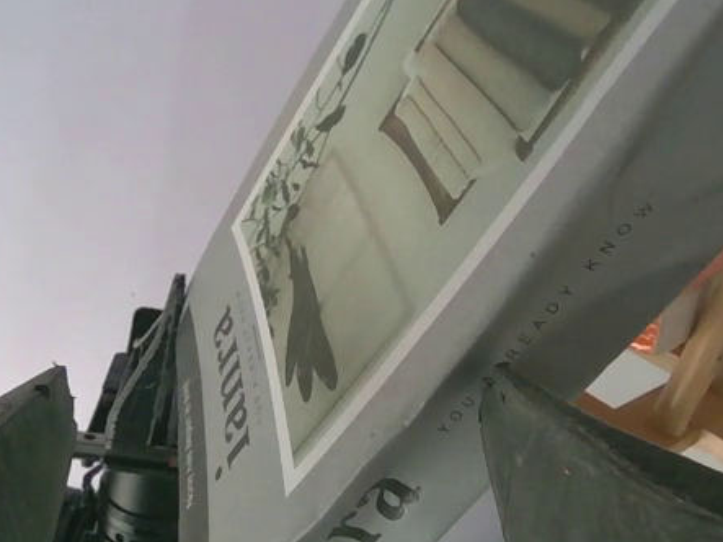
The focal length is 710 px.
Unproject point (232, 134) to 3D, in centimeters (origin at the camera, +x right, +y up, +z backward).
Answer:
(-13.6, 14.2, -73.0)

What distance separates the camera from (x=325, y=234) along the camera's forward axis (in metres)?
0.21

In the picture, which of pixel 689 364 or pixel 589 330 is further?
pixel 689 364

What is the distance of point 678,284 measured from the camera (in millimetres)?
142

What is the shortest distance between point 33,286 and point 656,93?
75.7 cm

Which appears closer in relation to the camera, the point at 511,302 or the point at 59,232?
the point at 511,302

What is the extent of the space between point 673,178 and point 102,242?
70.4cm

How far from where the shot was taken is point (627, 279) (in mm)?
139

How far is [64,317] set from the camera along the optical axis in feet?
2.50

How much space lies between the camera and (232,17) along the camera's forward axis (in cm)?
71.0

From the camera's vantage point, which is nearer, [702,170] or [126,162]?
[702,170]

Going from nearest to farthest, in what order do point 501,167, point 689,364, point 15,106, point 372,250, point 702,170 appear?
1. point 702,170
2. point 501,167
3. point 372,250
4. point 689,364
5. point 15,106

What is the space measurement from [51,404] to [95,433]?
0.21 meters

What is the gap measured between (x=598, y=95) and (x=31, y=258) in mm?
738

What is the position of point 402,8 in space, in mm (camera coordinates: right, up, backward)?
(12, 81, -224)

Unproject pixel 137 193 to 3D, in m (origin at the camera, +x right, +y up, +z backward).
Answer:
(-0.241, 0.083, -0.738)

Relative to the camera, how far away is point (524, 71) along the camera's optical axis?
0.516 feet

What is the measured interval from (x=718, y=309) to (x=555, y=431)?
0.23m

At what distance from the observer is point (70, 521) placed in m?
0.37

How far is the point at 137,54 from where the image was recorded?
0.71 metres

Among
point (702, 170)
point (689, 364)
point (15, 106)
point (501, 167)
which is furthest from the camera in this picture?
point (15, 106)

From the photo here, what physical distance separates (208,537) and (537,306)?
0.12m

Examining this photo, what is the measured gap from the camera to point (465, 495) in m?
0.16
